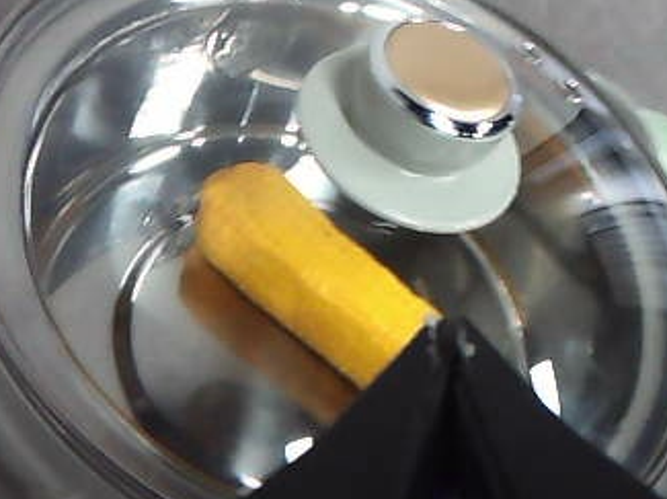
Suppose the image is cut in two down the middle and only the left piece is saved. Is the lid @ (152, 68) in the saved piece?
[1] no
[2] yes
[2] yes
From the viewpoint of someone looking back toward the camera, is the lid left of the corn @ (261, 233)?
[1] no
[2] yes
[1] no
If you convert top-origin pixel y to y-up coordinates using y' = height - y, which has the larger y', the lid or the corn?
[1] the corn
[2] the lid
[2] the lid
